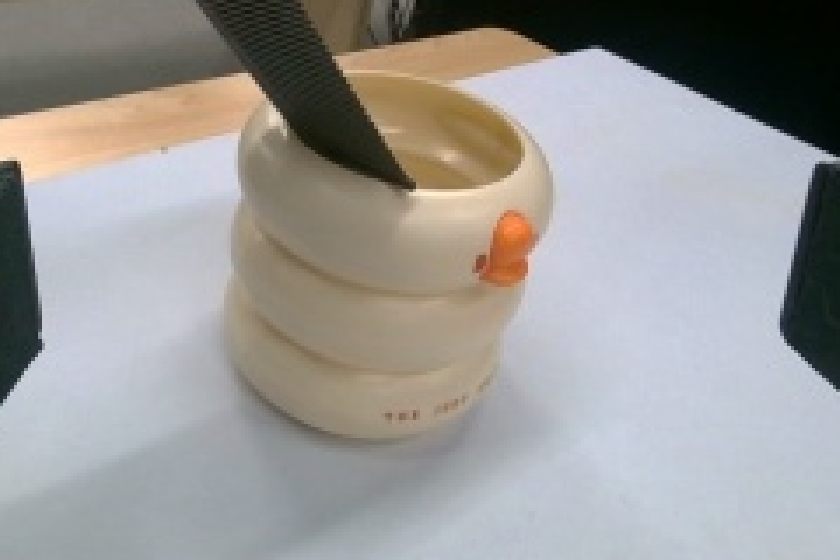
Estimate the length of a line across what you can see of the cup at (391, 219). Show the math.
Physical size ≈ 12.5 cm
Edges: (374, 434), (403, 75)
Size in pixels = √((403 - 374)² + (434 - 75)²) = 360 px
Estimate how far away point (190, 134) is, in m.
0.454
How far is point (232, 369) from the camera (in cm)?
27.7
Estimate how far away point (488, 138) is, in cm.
26.6
